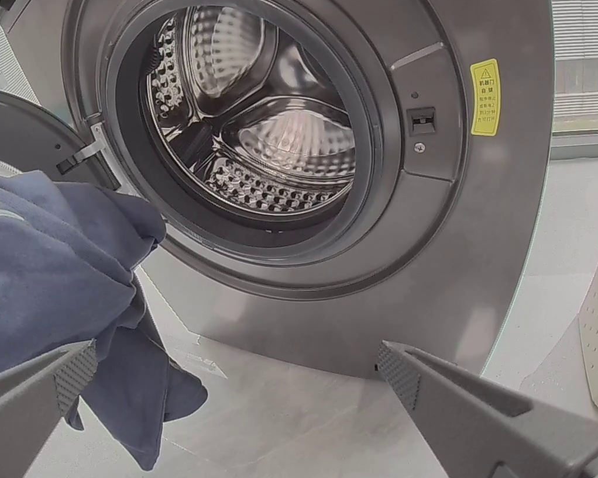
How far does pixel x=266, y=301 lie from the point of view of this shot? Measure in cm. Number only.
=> 45.8
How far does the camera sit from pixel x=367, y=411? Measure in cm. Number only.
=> 49.6
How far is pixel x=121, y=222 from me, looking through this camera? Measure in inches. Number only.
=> 7.7
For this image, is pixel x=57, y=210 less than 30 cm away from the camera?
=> Yep.
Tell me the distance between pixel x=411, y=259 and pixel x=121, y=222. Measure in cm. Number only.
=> 26.8
